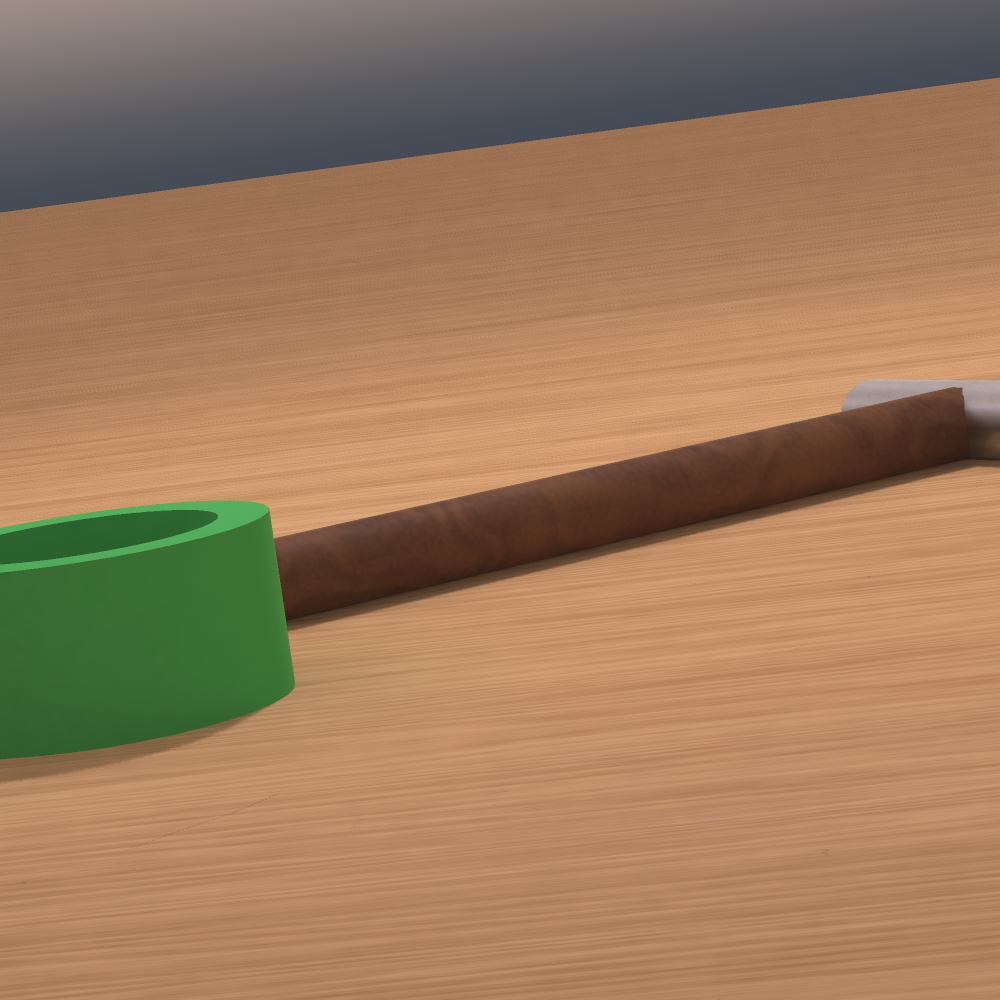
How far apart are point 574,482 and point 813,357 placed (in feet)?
1.70

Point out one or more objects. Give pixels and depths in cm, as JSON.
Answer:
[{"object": "hammer", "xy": [641, 494], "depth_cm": 109.5}]

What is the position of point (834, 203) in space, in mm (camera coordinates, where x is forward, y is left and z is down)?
(2716, -262, -232)

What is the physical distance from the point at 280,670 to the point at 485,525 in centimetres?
16.1

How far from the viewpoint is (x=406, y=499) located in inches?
50.68

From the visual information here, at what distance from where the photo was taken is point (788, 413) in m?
1.39

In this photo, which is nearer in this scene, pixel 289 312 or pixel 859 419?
pixel 859 419

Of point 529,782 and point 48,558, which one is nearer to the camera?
point 529,782

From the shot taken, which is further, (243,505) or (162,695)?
(243,505)

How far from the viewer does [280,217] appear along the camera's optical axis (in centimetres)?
387.2

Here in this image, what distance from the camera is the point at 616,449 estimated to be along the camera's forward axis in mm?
1349

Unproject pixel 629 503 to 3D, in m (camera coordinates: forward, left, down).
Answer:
(1.092, -0.041, 0.001)

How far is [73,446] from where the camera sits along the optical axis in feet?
5.43

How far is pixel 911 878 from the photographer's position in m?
0.64

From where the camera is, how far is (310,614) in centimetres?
104.1

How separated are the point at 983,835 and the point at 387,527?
406 mm

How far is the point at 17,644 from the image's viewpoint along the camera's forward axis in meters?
0.88

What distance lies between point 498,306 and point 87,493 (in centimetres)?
72.9
